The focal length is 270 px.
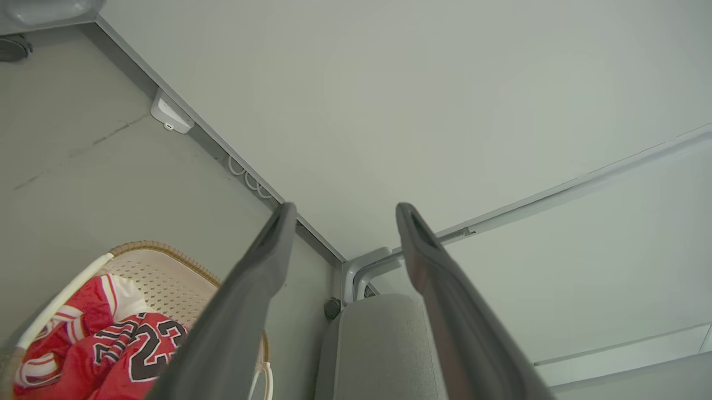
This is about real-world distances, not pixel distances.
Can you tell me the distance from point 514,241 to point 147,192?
99.4cm

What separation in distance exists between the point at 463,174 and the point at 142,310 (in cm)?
73.4

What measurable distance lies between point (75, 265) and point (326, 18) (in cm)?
58.8

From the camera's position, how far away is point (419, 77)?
0.576 m

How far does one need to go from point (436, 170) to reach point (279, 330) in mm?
570

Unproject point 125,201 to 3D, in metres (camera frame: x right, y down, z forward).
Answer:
(-0.425, 0.020, 0.497)

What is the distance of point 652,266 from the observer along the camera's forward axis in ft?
2.943

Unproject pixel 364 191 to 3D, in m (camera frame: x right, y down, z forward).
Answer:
(0.027, 0.000, 0.765)

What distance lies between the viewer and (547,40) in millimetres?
523

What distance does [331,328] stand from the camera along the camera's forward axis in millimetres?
734

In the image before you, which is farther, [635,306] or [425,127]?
[635,306]

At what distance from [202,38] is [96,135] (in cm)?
27.6

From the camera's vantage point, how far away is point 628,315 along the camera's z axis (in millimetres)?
1085

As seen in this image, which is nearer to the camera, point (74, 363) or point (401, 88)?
point (74, 363)

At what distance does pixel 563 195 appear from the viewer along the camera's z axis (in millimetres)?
743

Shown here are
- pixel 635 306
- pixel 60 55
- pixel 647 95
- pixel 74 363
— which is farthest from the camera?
pixel 635 306

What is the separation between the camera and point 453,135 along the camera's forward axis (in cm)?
65.3

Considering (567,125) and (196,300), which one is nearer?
(196,300)

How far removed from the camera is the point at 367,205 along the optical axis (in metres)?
0.796

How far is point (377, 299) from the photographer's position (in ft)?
2.353

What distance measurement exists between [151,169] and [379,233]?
61.7 cm

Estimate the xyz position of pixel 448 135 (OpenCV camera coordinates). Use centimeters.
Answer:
(22.6, -13.4, 65.3)

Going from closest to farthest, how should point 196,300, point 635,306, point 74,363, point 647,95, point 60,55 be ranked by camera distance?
point 74,363 → point 196,300 → point 60,55 → point 647,95 → point 635,306
